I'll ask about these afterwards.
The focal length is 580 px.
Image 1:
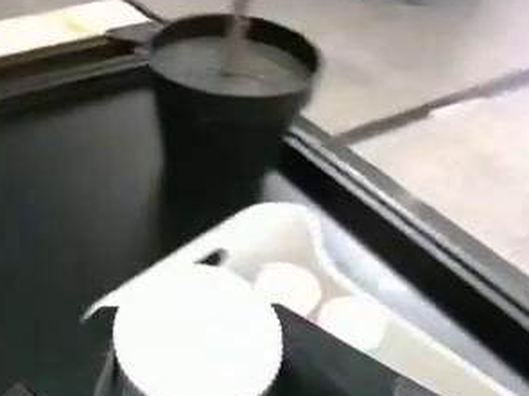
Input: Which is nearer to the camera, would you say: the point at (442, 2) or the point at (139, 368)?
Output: The point at (139, 368)
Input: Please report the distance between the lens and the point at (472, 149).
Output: Around 2.11 m
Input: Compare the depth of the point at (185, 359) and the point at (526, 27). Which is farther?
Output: The point at (526, 27)
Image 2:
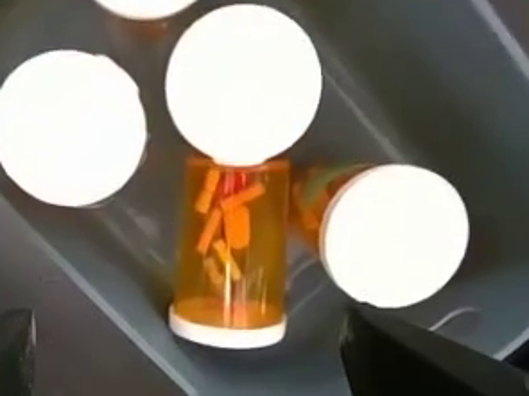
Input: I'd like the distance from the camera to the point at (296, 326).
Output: Around 0.25 m
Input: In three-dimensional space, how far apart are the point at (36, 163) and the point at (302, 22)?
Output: Around 0.13 m
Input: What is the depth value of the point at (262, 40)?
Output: Around 0.18 m
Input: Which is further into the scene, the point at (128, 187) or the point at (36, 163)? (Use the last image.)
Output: The point at (128, 187)
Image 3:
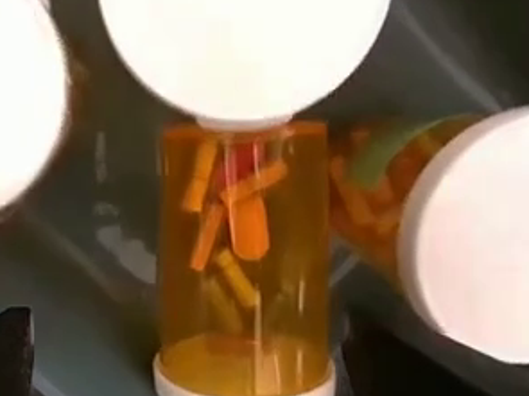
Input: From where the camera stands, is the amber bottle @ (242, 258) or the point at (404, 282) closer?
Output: The point at (404, 282)
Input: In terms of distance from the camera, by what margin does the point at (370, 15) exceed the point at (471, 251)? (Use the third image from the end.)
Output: Around 2.47 m
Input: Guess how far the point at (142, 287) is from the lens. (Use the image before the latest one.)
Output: Around 0.24 m
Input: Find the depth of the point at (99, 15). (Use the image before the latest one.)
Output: Around 0.23 m
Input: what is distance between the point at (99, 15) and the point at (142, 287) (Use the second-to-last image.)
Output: Around 0.11 m
